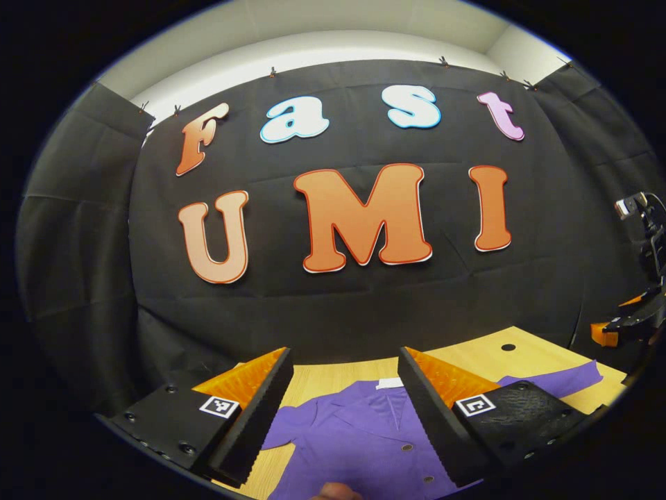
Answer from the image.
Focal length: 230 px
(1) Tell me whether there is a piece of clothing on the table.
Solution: Yes, a garment is lying on the table.
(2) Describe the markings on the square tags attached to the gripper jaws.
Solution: The tags carry black-and-white blocky patterns that look like fiducial markers.
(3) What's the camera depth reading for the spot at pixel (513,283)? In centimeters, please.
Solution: 58.3 centimeters
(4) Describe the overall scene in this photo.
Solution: A fisheye view shows a gripper with two black and orange jaws above a light wooden table with a purple garment lying on it. Behind the table hangs a black cloth backdrop decorated with large colourful letters. Part of another device with orange tips is visible at the right edge.
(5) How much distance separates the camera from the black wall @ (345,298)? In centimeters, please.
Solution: 66.3 centimeters
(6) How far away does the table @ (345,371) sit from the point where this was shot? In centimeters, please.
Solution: 66.4 centimeters
